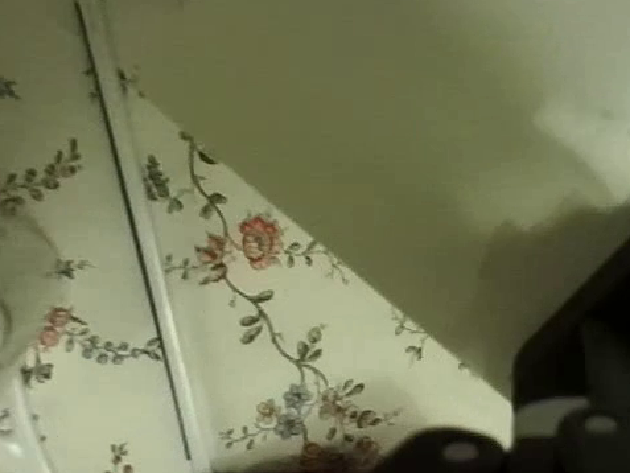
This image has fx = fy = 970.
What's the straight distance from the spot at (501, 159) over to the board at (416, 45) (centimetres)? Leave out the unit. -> 2.6
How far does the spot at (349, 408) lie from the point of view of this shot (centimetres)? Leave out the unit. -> 51.0
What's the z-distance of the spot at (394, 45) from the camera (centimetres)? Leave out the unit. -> 18.2
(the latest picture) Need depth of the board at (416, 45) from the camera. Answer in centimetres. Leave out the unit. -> 18.1
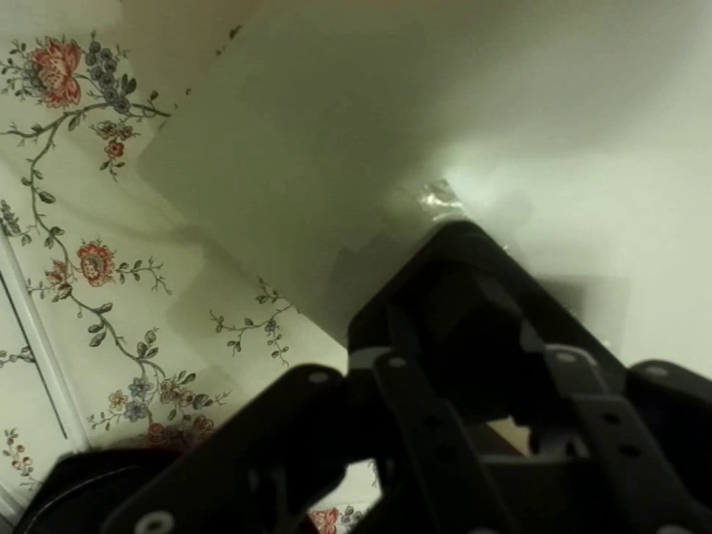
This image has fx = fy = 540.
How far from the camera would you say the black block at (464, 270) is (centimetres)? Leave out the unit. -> 16.1
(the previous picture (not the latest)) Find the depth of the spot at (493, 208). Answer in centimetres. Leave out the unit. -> 18.5
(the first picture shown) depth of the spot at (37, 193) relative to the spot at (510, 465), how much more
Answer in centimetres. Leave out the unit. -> 37.5
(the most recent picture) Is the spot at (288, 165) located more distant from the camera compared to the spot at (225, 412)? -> Nope
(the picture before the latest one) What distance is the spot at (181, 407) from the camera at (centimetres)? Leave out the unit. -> 51.1
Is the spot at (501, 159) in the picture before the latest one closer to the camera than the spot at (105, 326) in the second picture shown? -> Yep
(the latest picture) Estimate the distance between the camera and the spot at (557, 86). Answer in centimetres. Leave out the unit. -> 16.8
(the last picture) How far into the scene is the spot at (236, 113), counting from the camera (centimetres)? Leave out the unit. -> 17.8
